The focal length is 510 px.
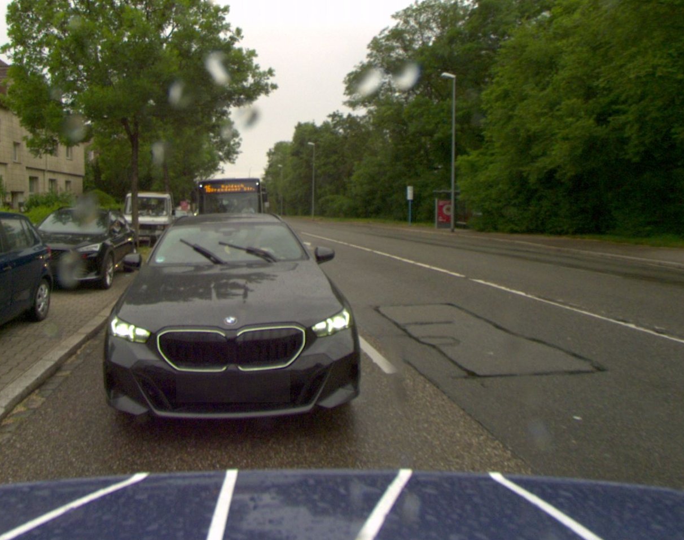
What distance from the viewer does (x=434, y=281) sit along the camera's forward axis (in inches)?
445

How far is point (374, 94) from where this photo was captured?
4974cm

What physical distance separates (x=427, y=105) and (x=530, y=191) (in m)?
15.3

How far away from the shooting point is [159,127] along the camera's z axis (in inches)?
655

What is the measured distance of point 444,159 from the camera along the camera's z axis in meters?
54.4

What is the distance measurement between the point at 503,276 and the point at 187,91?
867 cm

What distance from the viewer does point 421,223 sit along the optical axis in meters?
47.6

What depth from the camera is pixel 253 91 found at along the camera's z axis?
1470 centimetres

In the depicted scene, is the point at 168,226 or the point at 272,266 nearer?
the point at 272,266

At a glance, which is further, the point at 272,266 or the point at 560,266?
the point at 560,266

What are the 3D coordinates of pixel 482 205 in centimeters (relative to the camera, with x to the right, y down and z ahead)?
(832, -421, 3479)

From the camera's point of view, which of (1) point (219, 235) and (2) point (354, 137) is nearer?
(1) point (219, 235)

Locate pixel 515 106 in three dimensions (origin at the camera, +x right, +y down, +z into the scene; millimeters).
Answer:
(9985, -9983, 33135)

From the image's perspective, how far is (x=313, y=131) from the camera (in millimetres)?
71837

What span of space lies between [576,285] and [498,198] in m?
22.6

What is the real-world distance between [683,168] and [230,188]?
16536mm

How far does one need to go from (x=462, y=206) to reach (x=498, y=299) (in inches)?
1410

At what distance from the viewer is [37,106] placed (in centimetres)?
1182

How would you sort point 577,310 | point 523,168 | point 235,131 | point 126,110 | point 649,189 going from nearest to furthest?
point 577,310
point 126,110
point 649,189
point 523,168
point 235,131

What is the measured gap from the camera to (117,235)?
30.6 ft

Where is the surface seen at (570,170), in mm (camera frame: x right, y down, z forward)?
(9240, -4361, 24021)

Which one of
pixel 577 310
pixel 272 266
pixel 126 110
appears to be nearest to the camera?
pixel 272 266

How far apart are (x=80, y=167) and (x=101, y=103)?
1139 inches
